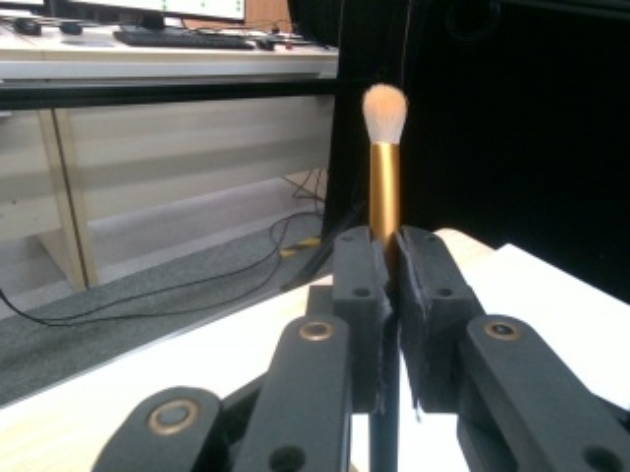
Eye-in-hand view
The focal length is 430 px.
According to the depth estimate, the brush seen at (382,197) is 0.10 m from the camera.
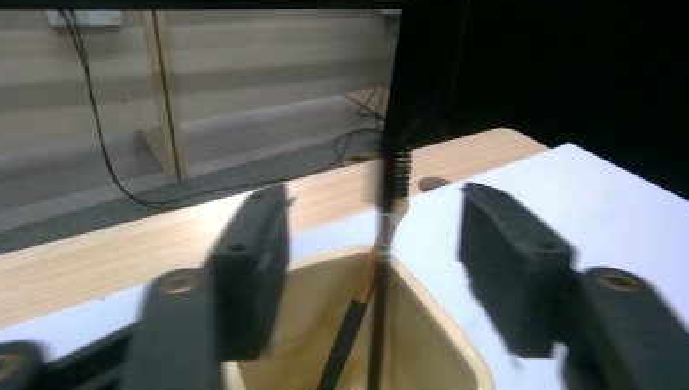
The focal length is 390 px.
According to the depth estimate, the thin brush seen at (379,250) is 0.17 m from the camera.
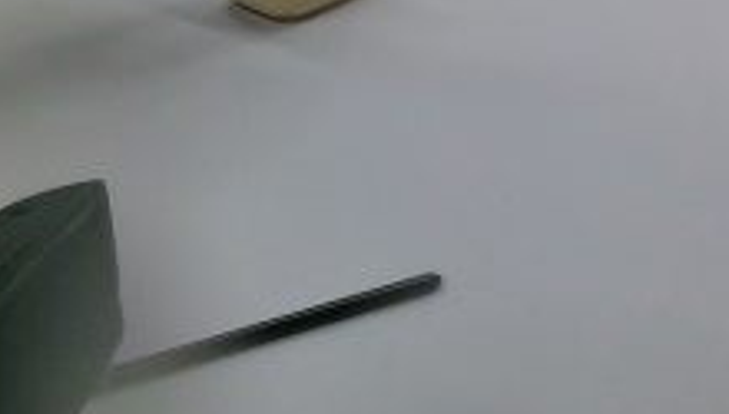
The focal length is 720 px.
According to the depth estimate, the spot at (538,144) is 0.30 m from the camera.
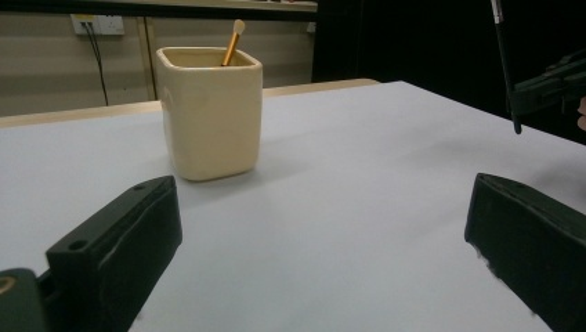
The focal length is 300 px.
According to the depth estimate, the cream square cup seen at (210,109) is 0.25 m from the camera.
